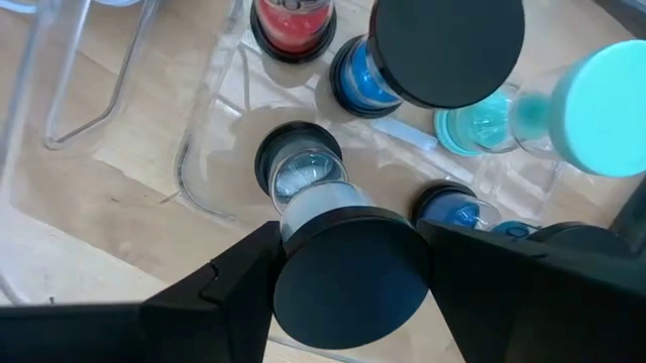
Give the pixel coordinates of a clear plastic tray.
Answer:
(207, 192)

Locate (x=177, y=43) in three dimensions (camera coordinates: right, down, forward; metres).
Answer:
(-0.080, -0.076, 0.183)

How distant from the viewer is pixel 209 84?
0.615 ft

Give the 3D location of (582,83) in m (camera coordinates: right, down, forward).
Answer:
(0.084, -0.031, 0.105)

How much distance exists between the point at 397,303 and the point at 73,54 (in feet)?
0.675

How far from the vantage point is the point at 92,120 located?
18.4cm

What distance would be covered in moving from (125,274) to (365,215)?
17.9 cm

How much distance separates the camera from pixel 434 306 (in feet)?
0.734

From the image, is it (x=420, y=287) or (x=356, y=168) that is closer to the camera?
(x=420, y=287)

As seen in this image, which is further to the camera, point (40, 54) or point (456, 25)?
point (40, 54)

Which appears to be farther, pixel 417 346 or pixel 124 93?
pixel 417 346

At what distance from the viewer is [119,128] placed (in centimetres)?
18.6

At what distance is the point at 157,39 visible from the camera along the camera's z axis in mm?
181

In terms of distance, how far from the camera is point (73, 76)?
17.9cm

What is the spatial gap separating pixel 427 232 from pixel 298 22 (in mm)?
109

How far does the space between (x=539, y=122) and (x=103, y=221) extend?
0.227 m

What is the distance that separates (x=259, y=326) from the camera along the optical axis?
0.081 meters

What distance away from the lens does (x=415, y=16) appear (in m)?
0.094
